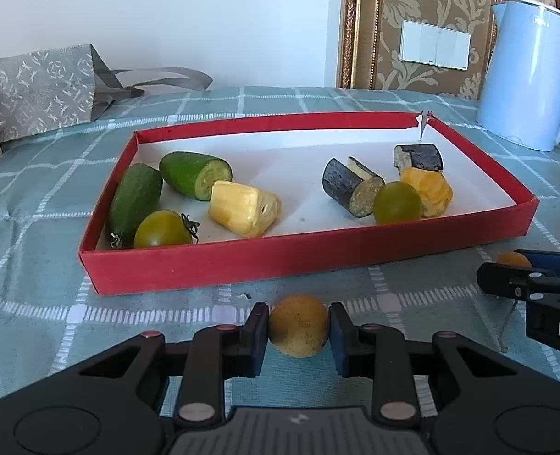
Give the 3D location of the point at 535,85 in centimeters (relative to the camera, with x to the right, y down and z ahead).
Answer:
(37.6, -21.4, 37.3)

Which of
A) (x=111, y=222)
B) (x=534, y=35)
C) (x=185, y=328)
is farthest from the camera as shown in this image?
(x=534, y=35)

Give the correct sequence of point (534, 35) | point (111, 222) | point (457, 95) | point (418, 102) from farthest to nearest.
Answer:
point (457, 95)
point (418, 102)
point (534, 35)
point (111, 222)

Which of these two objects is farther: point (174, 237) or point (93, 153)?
point (93, 153)

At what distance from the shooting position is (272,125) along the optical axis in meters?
0.335

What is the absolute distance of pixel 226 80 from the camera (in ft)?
2.344

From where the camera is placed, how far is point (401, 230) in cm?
18.8

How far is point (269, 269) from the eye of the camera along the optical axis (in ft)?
0.618

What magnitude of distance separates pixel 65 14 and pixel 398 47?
75.1 cm

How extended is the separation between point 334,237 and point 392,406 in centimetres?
12.4

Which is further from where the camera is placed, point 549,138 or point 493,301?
point 549,138

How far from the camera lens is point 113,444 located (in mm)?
47

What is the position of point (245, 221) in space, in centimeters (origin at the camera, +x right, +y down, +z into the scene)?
(-2.2, -0.4, 21.1)

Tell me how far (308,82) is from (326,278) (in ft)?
2.125

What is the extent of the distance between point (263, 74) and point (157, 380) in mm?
741

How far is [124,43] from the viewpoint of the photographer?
0.628 m

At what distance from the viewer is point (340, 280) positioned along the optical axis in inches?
7.81

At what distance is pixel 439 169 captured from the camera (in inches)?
10.62

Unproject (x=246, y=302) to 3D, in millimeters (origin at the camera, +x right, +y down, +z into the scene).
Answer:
(-19, 41, 185)

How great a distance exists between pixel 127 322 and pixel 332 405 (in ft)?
0.375

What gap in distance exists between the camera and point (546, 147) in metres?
0.408

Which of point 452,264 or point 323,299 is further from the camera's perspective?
point 452,264

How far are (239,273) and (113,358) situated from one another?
108 mm
